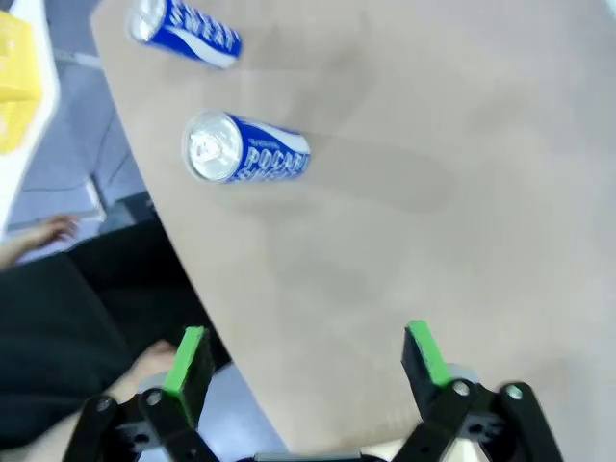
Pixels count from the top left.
What distance separates pixel <449, 97> from the camera (centimetres)? A rough figure will do. Return JSON.
=> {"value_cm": 29}
Tell me the distance between pixel <253, 291> and pixel <548, 255>. (Unit: centimetres) A rough figure will do. Return JSON.
=> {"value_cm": 32}
For pixel <44, 45> and pixel <421, 204>, which is farther from the camera? Return JSON.
=> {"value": "pixel <44, 45>"}
